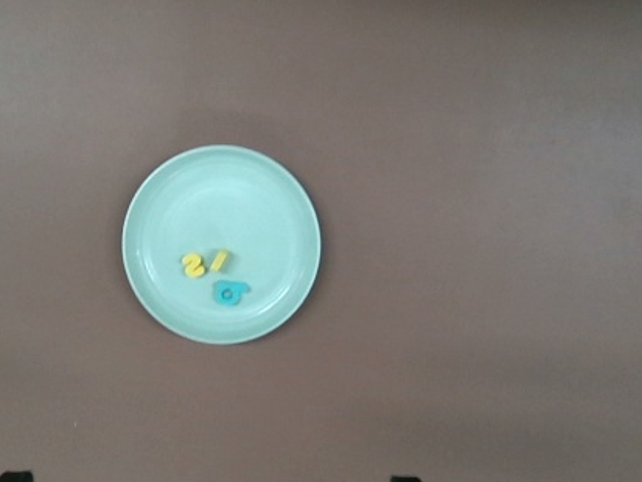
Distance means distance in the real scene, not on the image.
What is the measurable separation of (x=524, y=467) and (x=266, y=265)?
1.169 ft

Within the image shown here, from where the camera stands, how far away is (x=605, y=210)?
2.116ft

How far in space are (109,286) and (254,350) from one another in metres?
0.168

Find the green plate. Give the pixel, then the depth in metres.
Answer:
[174, 215], 0.609 metres

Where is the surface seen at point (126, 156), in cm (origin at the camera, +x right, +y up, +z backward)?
(-20.0, 8.7, -60.6)

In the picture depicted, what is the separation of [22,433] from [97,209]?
0.264 meters

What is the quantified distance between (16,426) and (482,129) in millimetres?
589

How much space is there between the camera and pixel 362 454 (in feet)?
2.135

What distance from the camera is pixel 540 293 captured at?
25.52 inches

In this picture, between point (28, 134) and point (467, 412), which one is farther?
point (467, 412)

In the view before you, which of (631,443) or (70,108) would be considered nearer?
(70,108)

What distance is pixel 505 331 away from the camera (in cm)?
64.9

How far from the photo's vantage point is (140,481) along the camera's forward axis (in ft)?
2.090

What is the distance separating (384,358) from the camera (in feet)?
2.110

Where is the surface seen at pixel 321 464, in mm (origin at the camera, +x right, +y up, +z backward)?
(-1, -244, -649)

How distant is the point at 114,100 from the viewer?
60.0cm

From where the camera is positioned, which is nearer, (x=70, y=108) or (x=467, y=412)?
(x=70, y=108)

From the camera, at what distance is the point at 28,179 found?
1.970 ft
